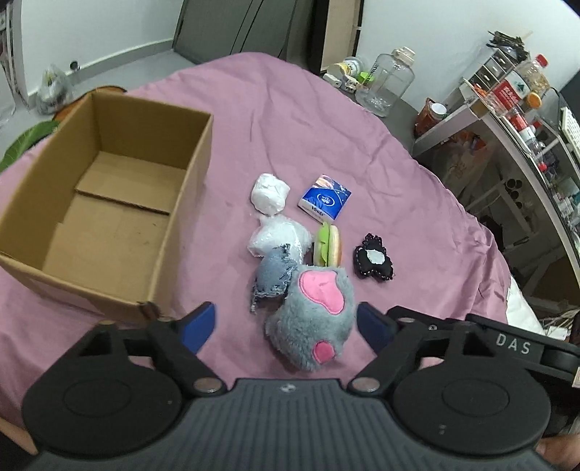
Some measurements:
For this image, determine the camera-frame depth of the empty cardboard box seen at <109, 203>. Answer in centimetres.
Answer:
About 24.8 centimetres.
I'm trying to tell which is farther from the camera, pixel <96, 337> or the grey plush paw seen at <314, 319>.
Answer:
The farther one is the grey plush paw seen at <314, 319>.
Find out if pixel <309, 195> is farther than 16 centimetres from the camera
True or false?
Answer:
True
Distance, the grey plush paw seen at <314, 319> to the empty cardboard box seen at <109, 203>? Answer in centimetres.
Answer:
~24.3 centimetres
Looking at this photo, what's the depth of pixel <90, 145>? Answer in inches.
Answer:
Approximately 9.4 inches.
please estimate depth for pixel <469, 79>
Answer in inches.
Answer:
It's about 23.0 inches away.
